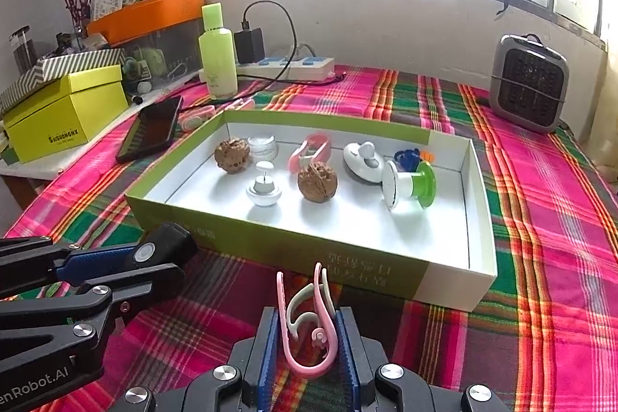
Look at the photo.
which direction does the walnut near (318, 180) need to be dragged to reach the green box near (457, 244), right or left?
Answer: right
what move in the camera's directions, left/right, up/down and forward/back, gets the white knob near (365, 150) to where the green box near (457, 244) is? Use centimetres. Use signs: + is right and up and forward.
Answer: [5.6, -7.3, -3.6]
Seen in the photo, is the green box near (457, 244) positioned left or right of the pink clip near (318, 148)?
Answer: right
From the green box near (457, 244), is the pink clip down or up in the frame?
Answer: up
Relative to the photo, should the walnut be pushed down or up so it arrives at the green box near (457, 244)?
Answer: down
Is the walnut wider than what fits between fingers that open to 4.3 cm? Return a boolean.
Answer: False
